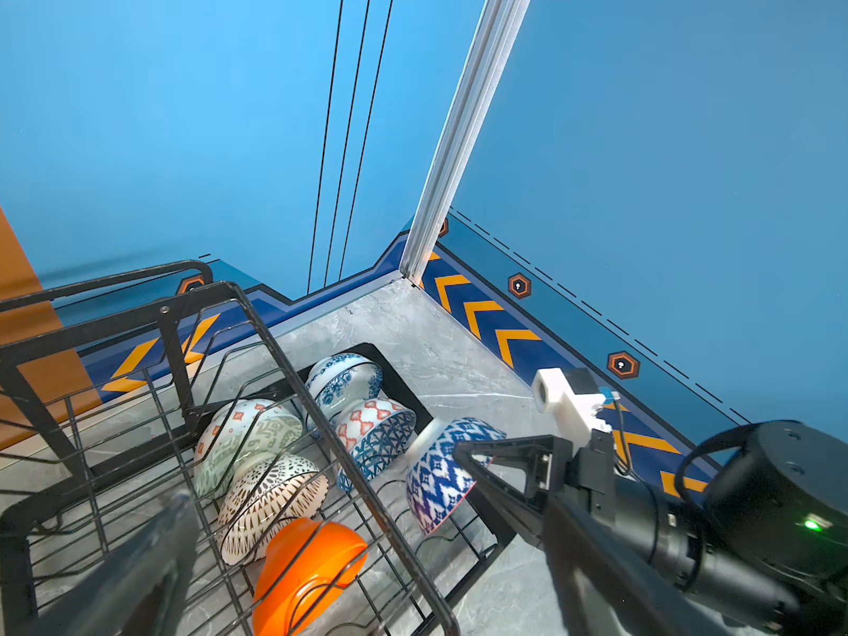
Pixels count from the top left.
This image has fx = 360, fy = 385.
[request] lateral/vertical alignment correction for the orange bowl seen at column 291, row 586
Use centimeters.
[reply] 6.5 cm left / 23.3 cm down
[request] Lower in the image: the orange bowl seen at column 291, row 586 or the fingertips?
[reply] the orange bowl seen at column 291, row 586
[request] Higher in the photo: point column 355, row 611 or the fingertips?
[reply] the fingertips
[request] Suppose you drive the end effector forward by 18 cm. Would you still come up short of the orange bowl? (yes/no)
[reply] no
